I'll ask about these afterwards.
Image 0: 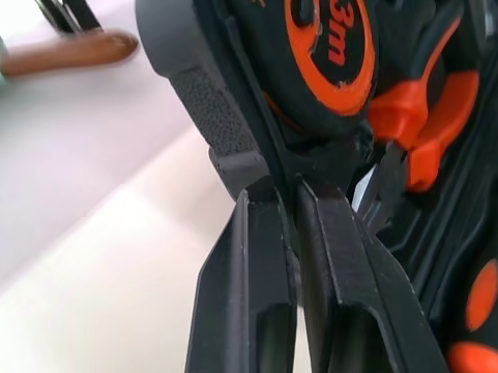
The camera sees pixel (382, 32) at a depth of 132 mm.
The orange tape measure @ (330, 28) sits 101 mm from the camera.
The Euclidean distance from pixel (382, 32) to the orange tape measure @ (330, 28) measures 40 mm.
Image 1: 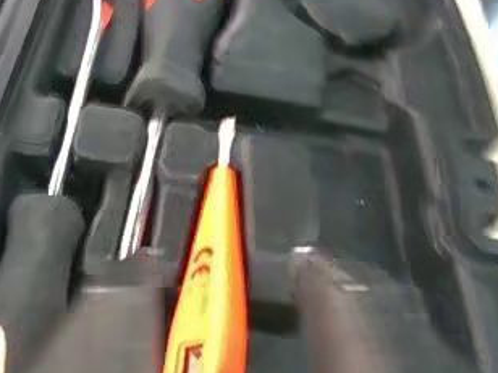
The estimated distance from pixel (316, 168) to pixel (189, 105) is 44 mm.
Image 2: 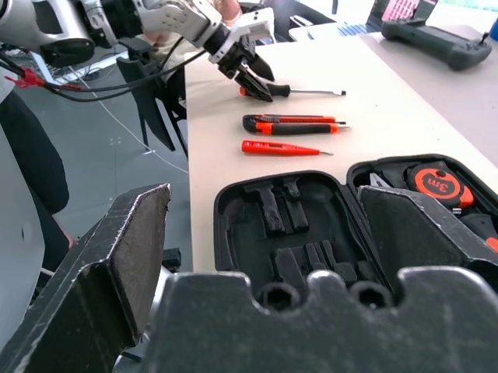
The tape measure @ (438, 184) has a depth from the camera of 328 mm.
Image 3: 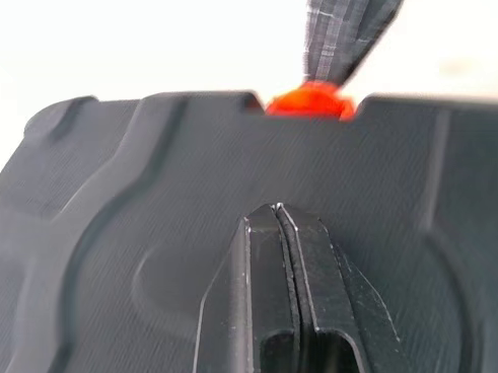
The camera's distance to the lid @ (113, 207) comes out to 131 mm.
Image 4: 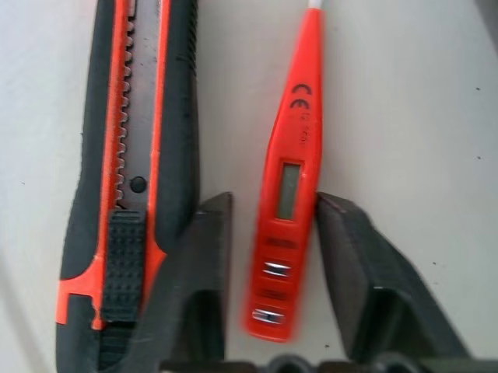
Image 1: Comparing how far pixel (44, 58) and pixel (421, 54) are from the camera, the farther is pixel (421, 54).
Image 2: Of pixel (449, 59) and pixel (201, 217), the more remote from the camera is pixel (449, 59).
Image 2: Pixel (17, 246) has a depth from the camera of 257 mm.
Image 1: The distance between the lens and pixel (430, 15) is 234 mm.
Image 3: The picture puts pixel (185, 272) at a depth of 107 mm.
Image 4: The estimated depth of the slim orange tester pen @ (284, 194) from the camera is 95 mm.
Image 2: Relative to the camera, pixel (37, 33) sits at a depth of 342 mm.
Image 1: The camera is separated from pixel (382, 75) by 214 mm.
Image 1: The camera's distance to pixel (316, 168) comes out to 199 mm.
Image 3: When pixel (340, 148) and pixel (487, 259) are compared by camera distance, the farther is pixel (340, 148).
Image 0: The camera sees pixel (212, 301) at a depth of 63 mm.
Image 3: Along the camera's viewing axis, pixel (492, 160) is 106 mm out.
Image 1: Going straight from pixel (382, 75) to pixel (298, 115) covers 33 mm.
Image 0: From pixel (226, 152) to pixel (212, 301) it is 46 mm.
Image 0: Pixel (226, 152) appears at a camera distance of 101 mm.
